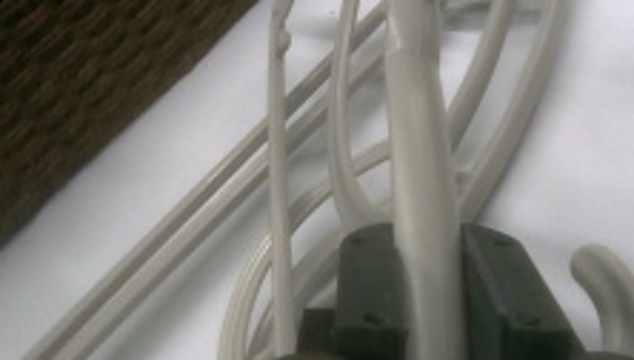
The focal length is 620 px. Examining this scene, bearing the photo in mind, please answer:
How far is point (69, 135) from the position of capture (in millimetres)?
361

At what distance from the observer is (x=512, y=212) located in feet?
0.665

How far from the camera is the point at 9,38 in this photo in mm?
333

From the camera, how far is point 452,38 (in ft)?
0.922

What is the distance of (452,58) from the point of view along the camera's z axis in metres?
0.272

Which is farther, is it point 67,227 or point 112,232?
point 67,227

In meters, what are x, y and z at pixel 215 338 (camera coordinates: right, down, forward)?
(-0.038, 0.060, 0.233)

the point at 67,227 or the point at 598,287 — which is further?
the point at 67,227

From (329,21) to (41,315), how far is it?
0.678 ft

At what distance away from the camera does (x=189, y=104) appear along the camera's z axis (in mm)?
362

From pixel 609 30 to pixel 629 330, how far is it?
0.496 ft

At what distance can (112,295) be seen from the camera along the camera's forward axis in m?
0.260

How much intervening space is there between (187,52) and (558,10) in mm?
223

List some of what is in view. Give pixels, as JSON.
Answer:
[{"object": "hanger", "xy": [421, 175]}]

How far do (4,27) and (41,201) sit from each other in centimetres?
9.4

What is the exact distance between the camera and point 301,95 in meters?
0.296

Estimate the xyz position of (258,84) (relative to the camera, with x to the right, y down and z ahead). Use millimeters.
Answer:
(-30, -50, 340)

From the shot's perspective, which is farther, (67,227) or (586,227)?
(67,227)
